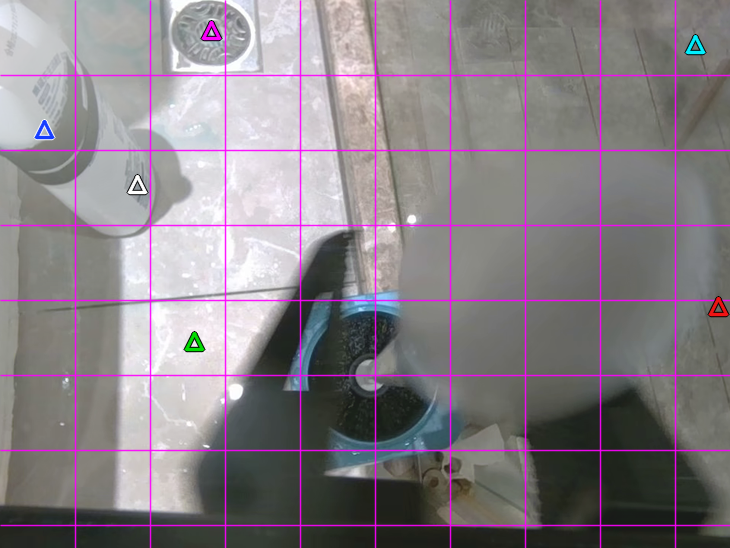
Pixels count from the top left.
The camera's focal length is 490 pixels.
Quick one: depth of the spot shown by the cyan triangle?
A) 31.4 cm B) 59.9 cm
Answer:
B
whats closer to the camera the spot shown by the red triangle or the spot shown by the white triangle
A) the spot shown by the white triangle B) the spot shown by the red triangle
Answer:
A
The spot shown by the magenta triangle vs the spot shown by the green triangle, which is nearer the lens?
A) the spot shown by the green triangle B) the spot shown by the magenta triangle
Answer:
A
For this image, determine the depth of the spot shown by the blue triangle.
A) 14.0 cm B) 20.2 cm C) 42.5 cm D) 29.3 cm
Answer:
D
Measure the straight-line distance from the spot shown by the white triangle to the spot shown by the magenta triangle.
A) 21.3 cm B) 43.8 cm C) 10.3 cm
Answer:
A
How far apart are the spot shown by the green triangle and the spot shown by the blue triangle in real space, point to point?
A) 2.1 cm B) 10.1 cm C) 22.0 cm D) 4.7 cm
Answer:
C
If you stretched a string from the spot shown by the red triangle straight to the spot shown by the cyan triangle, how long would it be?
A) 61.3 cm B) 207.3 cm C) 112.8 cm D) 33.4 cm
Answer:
D
